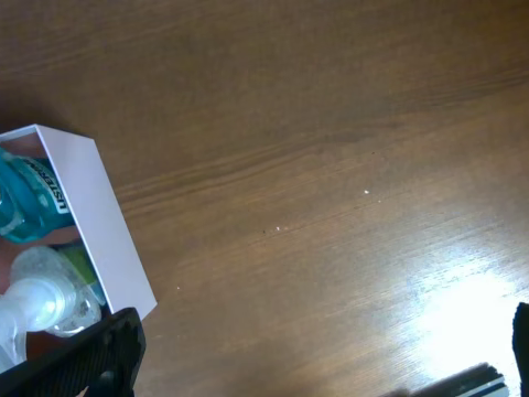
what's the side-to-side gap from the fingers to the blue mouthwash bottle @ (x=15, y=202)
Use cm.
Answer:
20.9 cm left
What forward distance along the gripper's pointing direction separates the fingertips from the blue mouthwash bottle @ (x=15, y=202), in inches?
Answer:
around 5.9 in
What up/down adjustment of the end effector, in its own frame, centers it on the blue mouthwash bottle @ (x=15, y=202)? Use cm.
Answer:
3.4 cm down
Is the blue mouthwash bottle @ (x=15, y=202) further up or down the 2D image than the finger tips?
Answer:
up
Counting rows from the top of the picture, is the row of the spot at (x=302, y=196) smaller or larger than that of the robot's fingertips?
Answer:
smaller
